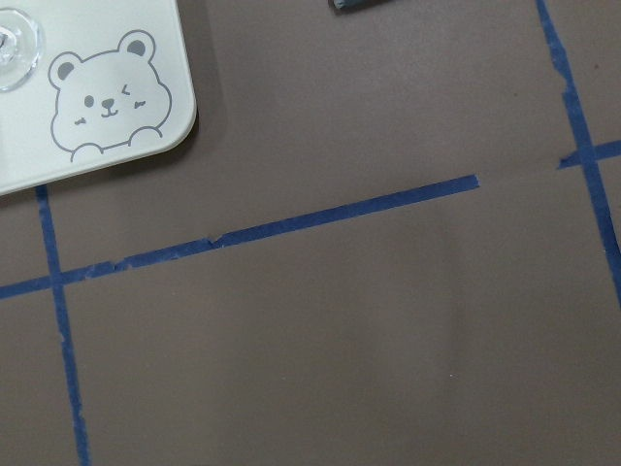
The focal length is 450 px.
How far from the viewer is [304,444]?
314mm

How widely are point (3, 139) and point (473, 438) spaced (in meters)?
0.421

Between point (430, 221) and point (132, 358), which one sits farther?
point (132, 358)

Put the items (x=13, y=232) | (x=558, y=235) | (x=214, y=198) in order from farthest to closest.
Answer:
(x=13, y=232) > (x=214, y=198) > (x=558, y=235)

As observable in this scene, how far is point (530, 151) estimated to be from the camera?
0.305m

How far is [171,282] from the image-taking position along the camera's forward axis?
13.23 inches

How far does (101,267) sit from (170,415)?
0.123 metres

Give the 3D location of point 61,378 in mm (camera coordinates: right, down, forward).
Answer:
(-192, 113, 344)

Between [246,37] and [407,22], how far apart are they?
0.391 ft

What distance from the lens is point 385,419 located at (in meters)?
0.307

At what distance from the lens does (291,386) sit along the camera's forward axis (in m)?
0.318

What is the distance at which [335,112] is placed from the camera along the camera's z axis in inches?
12.85

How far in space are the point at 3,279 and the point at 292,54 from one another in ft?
0.944

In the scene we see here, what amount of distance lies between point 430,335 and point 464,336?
0.88 inches

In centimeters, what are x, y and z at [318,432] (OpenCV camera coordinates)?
(0.5, 14.0, 31.3)

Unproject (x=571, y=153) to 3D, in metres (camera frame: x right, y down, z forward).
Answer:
(0.175, -0.052, 0.301)

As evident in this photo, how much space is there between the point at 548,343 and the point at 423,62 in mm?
210

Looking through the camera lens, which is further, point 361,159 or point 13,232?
point 13,232

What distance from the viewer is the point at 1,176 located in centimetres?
35.9

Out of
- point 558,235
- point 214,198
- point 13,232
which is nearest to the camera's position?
point 558,235

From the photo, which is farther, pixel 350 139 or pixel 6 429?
pixel 6 429

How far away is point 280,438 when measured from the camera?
31.7cm

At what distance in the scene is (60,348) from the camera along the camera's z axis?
345 mm
